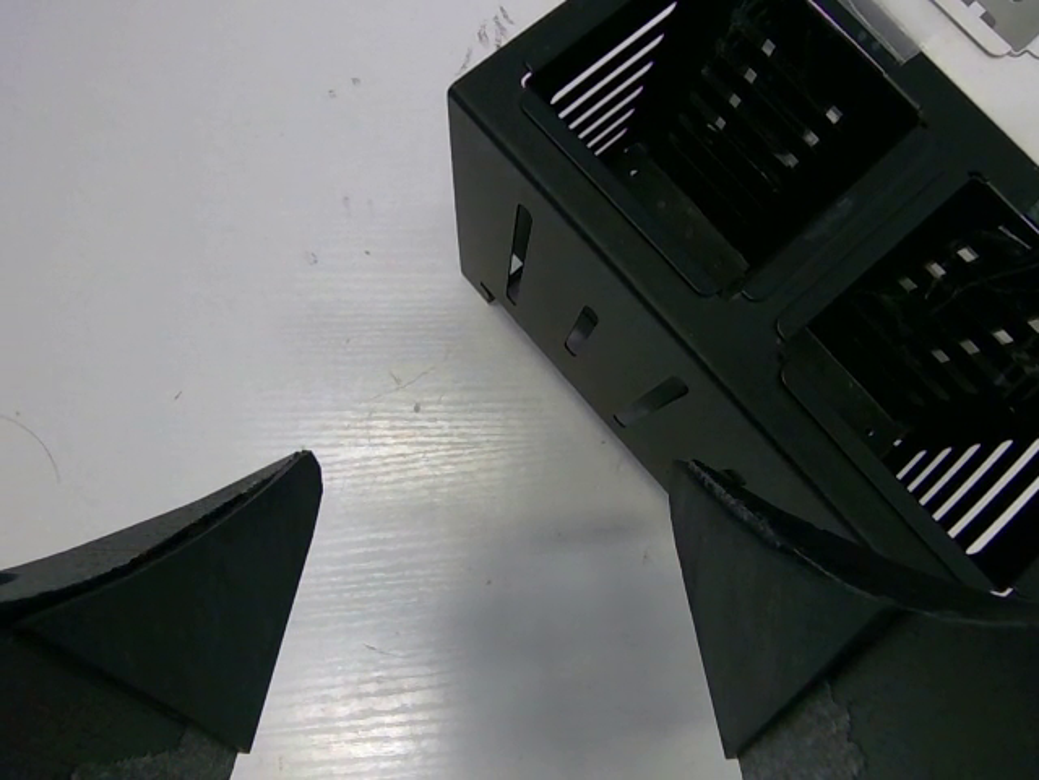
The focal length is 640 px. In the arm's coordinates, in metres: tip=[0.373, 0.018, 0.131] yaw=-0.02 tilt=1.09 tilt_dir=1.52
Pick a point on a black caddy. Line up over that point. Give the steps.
Black caddy: pixel (650, 309)
Going straight down, the gripper lands at: (491, 496)
Offset right in the picture: about 0.038 m
Offset up in the picture: about 0.039 m
Picture right, in the arm's axes = (cos(yaw), sin(yaw)) = (cos(-0.02), sin(-0.02)) = (1.000, -0.020)
Picture up, in the arm's axes = (-sin(yaw), cos(yaw)) = (0.020, 1.000)
Move = offset right * picture right + offset up * picture up = 0.038 * (1.000, -0.020) + 0.039 * (0.020, 1.000) = (0.039, 0.038) m
New position = tip + move = (0.373, 0.018) + (0.039, 0.038) = (0.412, 0.056) m
Distance to move = sqrt(0.039^2 + 0.038^2) = 0.054 m
Lined up before moving (within 0.02 m)? 0.054 >= 0.02, so no
